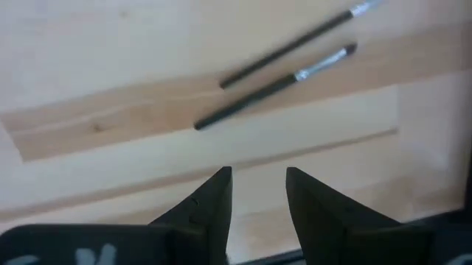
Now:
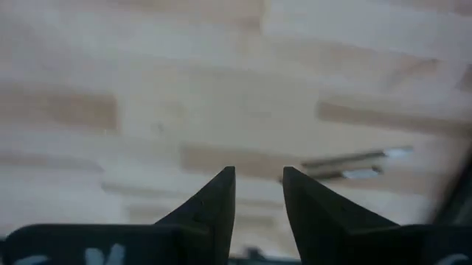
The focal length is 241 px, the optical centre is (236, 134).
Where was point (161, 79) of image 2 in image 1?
out of view
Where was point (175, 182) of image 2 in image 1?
[13, 178]
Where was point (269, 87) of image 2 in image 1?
out of view
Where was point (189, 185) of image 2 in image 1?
[39, 175]
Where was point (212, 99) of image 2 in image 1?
out of view
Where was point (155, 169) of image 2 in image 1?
out of view
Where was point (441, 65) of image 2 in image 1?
out of view
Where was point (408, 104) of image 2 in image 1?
out of view
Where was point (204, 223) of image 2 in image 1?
on the gripper
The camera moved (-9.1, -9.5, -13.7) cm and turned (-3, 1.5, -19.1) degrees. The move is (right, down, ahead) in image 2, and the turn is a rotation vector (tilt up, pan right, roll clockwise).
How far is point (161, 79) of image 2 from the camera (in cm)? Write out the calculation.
Match in image 1: out of view, so can't triangulate
Depth ≈ 25.9 cm
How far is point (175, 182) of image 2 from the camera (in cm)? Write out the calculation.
Match in image 1: (13, 178)
Lens distortion: small
With the camera's turn undone = (13, 178) rotated by (3, -1.5, 19.1) degrees = (1, 88)
Shift in x = 1 − 175 = -174 px
Pixels from centre = 1 − 236 = -235 px
Depth = (focal length × move right − pixels from centre × move ahead) / shift = (241 × (-9.1) − (-235) × (-13.7)) / (-174) = (-2193.1 − 3219.5) / (-174) = -5412.6 / (-174) = 31.1 cm
